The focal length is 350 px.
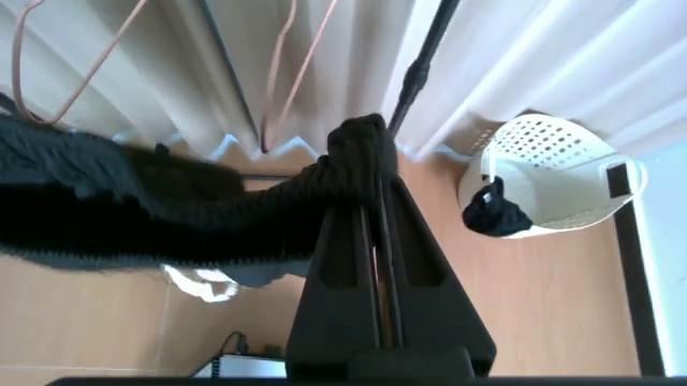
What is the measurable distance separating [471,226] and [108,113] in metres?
1.205

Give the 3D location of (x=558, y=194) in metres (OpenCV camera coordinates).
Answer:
(0.764, 0.005, 1.191)

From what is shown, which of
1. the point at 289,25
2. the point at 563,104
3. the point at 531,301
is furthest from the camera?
the point at 531,301

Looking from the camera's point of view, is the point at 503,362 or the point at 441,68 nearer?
the point at 441,68

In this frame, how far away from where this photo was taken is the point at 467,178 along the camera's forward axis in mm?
1218

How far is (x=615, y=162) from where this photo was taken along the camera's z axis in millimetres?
1068

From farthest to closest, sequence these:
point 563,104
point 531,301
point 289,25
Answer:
point 531,301, point 563,104, point 289,25

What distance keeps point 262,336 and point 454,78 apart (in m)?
0.973

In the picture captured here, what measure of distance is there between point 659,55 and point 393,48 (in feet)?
2.054

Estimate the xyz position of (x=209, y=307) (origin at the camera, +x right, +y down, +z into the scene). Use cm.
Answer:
(-44.2, 38.7, 116.2)

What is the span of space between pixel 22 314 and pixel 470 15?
154.1 cm

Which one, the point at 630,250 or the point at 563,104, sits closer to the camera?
the point at 563,104

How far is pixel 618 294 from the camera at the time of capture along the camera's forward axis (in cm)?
123.2

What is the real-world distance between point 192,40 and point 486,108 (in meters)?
0.801

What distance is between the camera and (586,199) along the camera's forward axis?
1101 mm

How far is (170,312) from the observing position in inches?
44.94

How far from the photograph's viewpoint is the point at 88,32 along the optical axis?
0.742 meters

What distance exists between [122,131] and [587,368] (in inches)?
72.02

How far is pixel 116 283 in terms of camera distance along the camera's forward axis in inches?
45.40

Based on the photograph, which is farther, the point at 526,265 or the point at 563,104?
the point at 526,265

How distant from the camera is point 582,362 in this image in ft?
3.789

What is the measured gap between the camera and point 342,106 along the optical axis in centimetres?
108.8

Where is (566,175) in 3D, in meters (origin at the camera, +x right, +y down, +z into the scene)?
(0.789, -0.063, 1.187)
